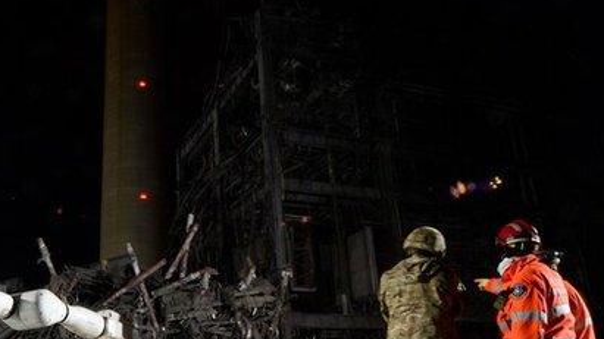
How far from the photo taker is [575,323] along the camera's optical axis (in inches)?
165

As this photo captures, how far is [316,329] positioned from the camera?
16502mm

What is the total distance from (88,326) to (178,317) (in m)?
9.97

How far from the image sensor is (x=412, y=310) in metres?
4.21

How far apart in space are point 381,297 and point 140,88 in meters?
21.7

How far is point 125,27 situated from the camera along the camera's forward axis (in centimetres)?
2536

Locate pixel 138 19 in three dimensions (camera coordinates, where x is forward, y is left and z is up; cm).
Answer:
(2563, 777, 685)

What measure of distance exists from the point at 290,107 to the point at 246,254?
525 cm

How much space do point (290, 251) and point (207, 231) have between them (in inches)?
209

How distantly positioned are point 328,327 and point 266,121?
6.84 meters

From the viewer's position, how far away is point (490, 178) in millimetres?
22792

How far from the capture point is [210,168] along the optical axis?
22222mm

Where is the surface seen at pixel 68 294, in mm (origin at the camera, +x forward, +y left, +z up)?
(13180, 6165, -3261)

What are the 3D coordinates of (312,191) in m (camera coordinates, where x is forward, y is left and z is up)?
(18.03, -0.15, -0.80)

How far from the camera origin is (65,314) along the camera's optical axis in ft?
12.2

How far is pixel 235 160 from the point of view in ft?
69.1

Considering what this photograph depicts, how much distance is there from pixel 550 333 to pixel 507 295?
1.13ft

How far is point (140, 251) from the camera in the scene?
2175 centimetres
